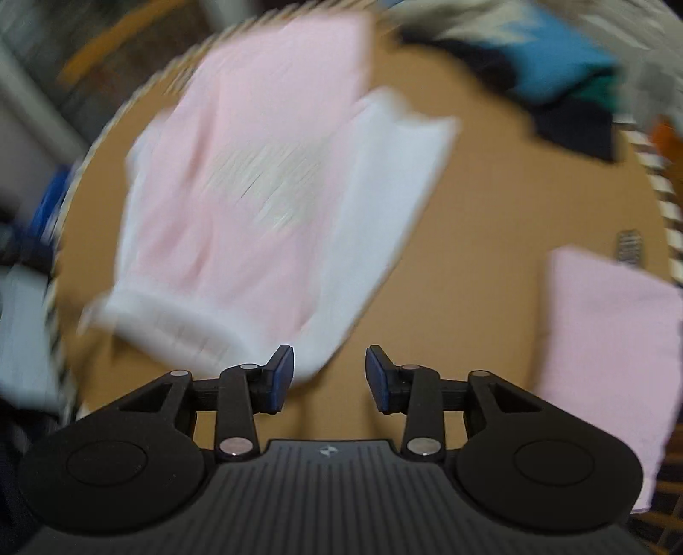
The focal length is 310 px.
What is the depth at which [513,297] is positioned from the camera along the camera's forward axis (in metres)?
0.218

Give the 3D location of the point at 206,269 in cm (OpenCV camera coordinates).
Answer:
(-10.5, -0.8, 26.2)

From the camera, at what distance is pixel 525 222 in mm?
240

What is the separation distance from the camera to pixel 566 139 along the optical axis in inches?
9.59

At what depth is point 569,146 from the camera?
244mm

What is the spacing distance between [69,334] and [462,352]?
381 mm

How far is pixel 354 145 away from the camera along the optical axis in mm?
287

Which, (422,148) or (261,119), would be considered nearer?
(422,148)

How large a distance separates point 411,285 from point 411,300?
1.2cm

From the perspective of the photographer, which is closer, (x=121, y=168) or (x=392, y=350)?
(x=392, y=350)

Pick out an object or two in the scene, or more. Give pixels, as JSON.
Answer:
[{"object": "folded pink cloth", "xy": [606, 350]}]

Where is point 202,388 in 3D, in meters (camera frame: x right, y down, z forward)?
(-0.037, 0.032, 0.085)

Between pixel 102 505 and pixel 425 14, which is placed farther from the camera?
pixel 425 14

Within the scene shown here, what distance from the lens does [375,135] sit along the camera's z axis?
0.289 metres

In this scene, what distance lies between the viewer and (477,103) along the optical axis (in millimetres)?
302

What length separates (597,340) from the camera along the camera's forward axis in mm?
167

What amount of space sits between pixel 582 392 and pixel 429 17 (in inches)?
18.12

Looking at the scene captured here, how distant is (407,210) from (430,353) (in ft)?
0.374
